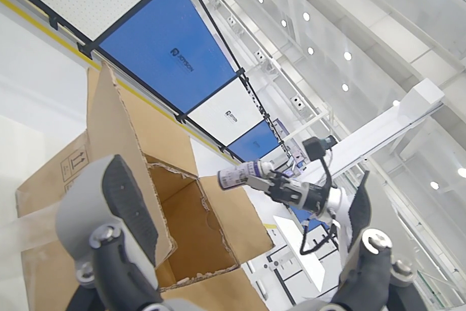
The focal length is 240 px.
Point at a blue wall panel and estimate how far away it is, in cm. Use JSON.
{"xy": [168, 52], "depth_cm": 243.9}
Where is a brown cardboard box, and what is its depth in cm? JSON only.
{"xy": [67, 169], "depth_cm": 30.5}
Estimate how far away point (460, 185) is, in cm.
510.9
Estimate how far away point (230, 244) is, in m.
0.538
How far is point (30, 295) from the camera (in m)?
0.294
